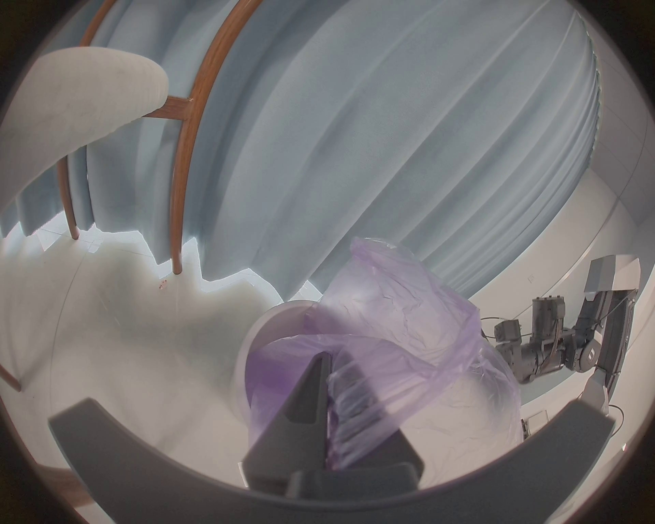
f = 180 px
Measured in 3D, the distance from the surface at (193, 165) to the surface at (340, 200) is 12.1 inches.
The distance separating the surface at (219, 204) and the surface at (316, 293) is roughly 17.1 inches.
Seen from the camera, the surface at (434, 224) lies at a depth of 20.9 inches.
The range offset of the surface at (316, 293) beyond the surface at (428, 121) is 15.8 inches.
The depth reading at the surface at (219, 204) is 11.1 inches.
